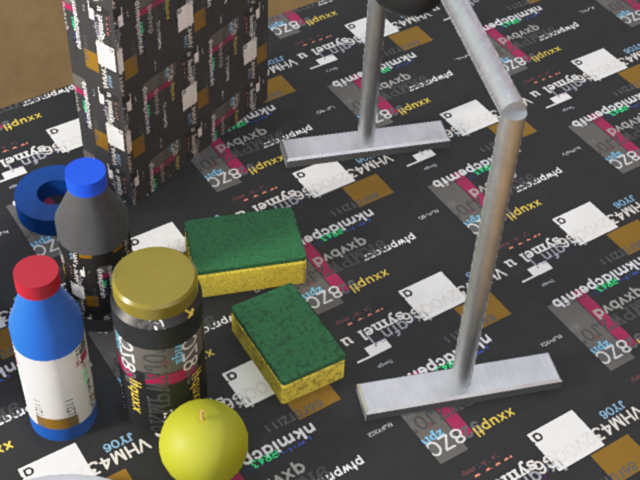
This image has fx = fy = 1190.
Estimate the bottle located at (51, 352)'s real width, not how big it looks in the image. Answer in meters.
Answer: 0.049 meters
The sponge located at (246, 251) or the bottle located at (51, 352), farther from camera?
Answer: The sponge
Checking: how far is the bottle located at (51, 352) from the sponge located at (246, 251) in meters?
Answer: 0.221 meters
